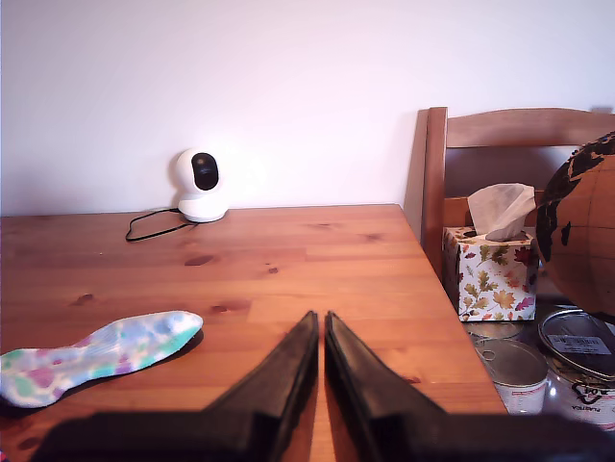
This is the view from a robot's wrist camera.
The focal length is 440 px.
(1) Find the depth of the surface at (169, 254).
Solution: 69.4 centimeters
(2) Range to the surface at (61, 321)?
Solution: 52.1 centimeters
(3) What's the camera's distance to the surface at (373, 199)?
Solution: 91.3 centimeters
(4) please estimate depth for the surface at (63, 218)
Solution: 86.5 centimeters
(5) Is the surface at (315, 93) less than 100 centimeters from the camera? Write 1 for yes and 0 for no.
Solution: 1
